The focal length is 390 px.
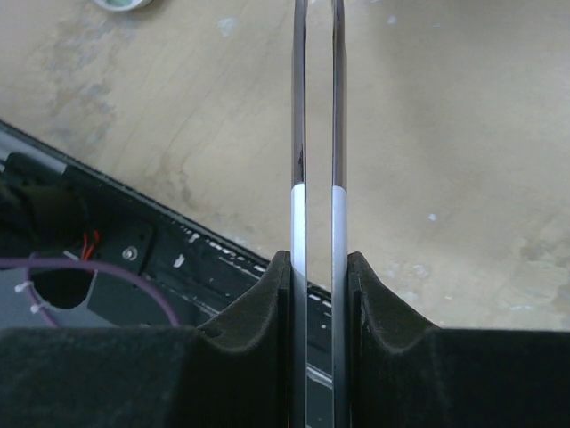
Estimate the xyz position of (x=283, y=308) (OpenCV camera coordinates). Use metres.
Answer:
(0.000, 0.025, 0.102)

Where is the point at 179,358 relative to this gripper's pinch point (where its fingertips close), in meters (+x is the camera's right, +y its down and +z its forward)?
(-0.025, -0.003, -0.108)

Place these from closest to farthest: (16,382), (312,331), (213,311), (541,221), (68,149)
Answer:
(16,382) → (541,221) → (312,331) → (213,311) → (68,149)

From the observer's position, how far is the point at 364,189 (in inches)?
12.70

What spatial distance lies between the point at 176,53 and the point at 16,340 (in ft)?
1.280

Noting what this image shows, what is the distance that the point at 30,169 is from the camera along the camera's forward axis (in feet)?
1.432

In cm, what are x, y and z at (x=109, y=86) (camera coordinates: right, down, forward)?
(-17.8, -12.9, 41.1)

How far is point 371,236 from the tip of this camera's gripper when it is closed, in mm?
183

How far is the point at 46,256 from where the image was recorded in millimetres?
392

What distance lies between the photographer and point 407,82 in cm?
30.6

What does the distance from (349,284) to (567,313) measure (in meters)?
0.253

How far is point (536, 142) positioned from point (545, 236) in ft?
0.238

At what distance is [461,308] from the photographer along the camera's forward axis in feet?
0.977

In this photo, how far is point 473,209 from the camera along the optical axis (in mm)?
291

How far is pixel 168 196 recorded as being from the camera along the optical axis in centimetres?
39.3

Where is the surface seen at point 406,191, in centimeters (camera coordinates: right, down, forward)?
(10.1, -1.9, 31.0)

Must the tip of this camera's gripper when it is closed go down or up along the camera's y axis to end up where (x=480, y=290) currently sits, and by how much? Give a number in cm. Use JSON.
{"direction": "down", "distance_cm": 4.3}

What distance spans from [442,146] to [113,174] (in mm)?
323

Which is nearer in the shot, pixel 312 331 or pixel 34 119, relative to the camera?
pixel 312 331

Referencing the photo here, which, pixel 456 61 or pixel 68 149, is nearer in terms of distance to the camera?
pixel 456 61

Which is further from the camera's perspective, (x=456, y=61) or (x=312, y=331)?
(x=312, y=331)

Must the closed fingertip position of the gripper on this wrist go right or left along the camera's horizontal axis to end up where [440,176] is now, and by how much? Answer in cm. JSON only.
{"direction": "right", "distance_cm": 11.1}

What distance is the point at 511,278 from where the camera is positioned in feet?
0.929

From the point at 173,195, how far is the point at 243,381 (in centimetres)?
35.1

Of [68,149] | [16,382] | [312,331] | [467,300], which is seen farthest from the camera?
[68,149]

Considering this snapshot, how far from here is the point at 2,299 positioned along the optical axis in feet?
1.525
